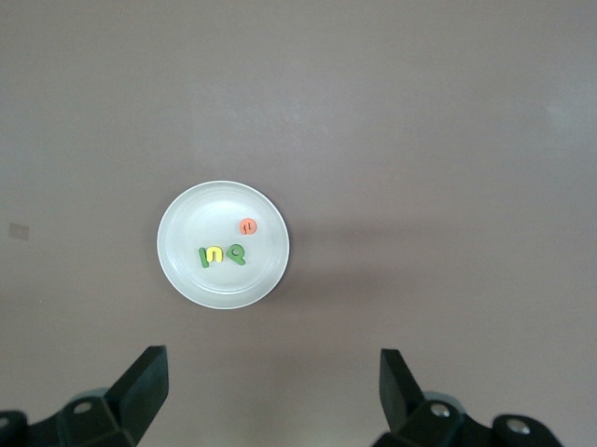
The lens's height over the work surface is 0.559 metres.
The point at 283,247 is 0.016 metres above the work surface.
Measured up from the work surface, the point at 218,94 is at 0.000 metres.
